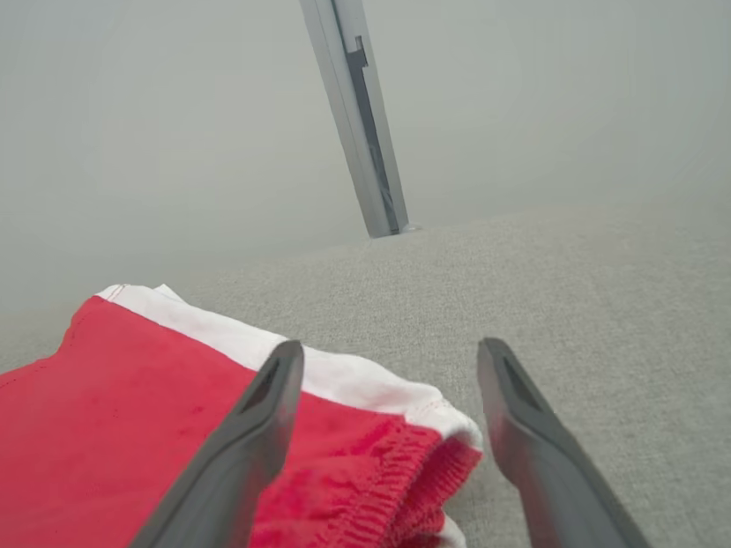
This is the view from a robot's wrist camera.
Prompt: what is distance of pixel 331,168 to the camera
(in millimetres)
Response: Around 649 millimetres.

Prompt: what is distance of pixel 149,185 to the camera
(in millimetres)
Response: Around 687 millimetres.

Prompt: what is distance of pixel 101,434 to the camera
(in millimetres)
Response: Around 195 millimetres.

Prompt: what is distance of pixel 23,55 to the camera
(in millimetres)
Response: Around 616 millimetres.

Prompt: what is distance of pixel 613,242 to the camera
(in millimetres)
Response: Around 277 millimetres.

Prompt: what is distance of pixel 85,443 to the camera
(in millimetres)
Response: Around 192 millimetres.

